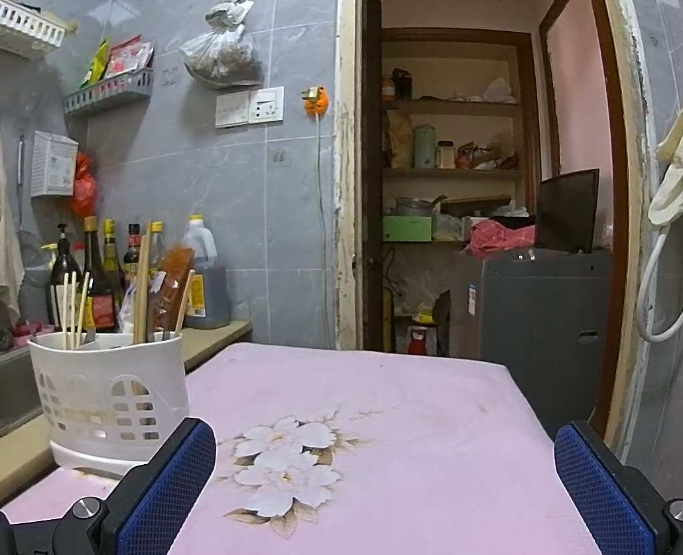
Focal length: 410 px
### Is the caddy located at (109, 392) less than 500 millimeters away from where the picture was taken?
yes

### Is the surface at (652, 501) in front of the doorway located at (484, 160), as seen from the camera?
yes

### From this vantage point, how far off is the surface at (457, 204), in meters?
2.054 meters

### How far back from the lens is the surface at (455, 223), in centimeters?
205.4 centimeters

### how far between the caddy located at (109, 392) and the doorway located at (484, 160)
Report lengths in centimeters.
213.2 centimeters

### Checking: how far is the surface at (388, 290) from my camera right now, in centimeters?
201.8 centimeters

